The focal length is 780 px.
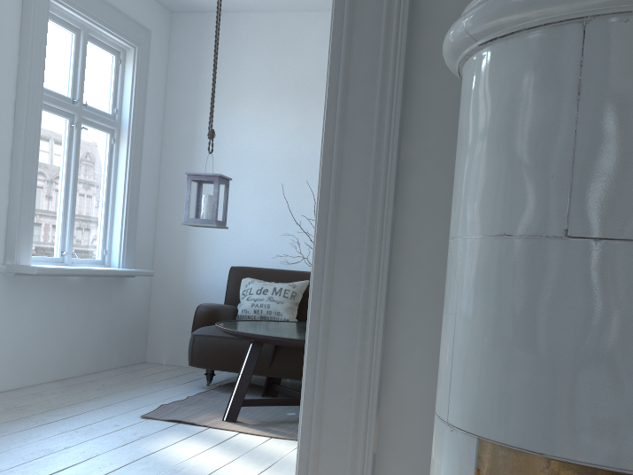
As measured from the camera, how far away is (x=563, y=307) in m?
1.12

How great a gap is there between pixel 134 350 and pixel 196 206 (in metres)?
1.83

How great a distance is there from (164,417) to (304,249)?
2154 mm

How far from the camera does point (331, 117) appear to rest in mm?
1802

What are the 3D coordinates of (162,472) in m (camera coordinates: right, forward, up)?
(-0.62, 3.11, -0.94)

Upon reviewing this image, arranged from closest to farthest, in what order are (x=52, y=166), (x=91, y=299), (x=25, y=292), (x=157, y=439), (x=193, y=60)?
(x=157, y=439)
(x=25, y=292)
(x=52, y=166)
(x=91, y=299)
(x=193, y=60)

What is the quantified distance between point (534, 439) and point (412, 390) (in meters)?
0.64

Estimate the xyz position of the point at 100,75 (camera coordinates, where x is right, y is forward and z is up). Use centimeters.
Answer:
(-151, 557, 113)

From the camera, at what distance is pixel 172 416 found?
4225 mm

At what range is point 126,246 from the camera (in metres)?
5.75

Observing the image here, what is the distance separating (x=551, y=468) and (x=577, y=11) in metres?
0.65

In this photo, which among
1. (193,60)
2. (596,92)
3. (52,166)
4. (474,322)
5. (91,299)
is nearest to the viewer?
(596,92)

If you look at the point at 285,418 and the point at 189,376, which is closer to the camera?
the point at 285,418

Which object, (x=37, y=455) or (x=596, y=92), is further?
(x=37, y=455)

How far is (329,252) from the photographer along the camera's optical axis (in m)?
1.78

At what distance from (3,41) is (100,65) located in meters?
1.16

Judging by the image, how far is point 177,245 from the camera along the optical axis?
20.6 ft

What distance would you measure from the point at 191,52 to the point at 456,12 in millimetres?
4817

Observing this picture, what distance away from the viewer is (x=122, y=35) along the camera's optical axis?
18.2ft

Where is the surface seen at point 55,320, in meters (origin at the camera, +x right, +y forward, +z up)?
(-1.69, 5.05, -0.54)

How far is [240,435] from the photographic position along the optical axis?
3907mm

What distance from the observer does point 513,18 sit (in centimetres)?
120

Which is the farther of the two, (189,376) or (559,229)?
(189,376)
